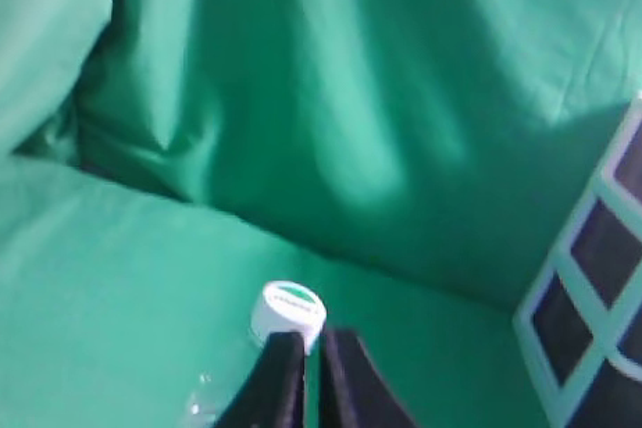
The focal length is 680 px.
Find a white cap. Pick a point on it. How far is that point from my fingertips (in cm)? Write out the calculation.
Where the fingertips would meet: at (317, 382), depth ≈ 12.0 cm
White cap: at (286, 310), depth ≈ 30.0 cm
Ahead = object depth - fingertip depth = 30.0 - 12.0 = 18.0 cm
Right of the fingertips ≈ -1.0 cm
Down from the fingertips ≈ 1.6 cm
Total distance = √(ahead² + right² + down²) = √(18.0² + (-1.0)² + 1.6²) = 18.1 cm
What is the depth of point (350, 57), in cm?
72.5
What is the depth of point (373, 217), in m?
0.776
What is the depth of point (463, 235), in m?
0.783
